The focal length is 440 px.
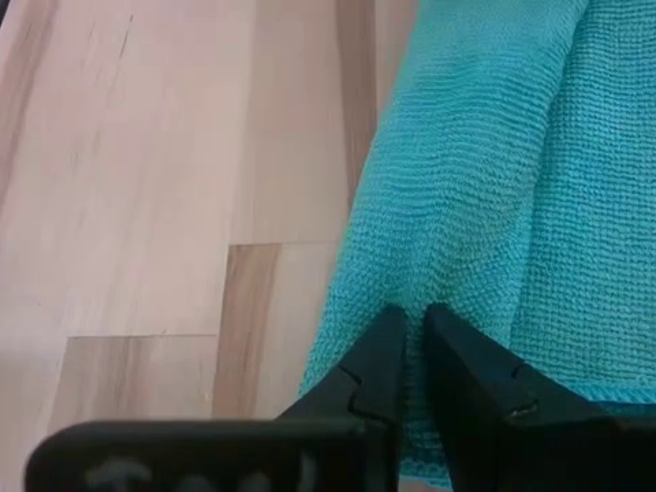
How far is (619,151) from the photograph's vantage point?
0.360 ft

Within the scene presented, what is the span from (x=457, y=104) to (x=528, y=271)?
1.81 inches

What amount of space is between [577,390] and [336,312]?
59 millimetres

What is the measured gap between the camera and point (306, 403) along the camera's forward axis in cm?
6.2

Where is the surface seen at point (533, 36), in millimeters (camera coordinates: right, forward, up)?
(55, 113, 56)

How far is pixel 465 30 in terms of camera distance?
0.388 feet

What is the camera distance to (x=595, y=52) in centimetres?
11.8

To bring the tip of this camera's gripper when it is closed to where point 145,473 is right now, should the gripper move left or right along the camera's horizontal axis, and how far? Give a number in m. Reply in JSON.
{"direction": "left", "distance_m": 0.035}

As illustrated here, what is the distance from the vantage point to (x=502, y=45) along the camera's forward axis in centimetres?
11.3

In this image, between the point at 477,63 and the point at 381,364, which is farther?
the point at 477,63

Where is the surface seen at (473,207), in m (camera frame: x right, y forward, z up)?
(0.035, 0.102, 0.009)

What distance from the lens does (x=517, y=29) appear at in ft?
0.38

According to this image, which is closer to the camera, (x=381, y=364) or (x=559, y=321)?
(x=381, y=364)

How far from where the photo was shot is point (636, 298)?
0.323ft

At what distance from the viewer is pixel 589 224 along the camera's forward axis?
4.13 inches

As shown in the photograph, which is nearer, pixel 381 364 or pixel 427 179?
pixel 381 364

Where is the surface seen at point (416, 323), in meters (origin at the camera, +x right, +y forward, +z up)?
(0.020, 0.100, -0.018)

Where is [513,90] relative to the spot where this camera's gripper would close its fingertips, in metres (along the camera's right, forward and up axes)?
(0.026, 0.001, 0.058)

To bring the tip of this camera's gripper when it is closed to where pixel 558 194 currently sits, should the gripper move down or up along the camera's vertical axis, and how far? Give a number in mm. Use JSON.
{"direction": "up", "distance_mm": 32}

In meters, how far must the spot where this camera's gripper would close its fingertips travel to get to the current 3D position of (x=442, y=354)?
0.02

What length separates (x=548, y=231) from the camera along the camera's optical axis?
4.19 inches

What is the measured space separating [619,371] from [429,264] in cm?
5.1

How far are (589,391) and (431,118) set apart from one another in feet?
0.25

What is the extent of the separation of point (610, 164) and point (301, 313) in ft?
0.30
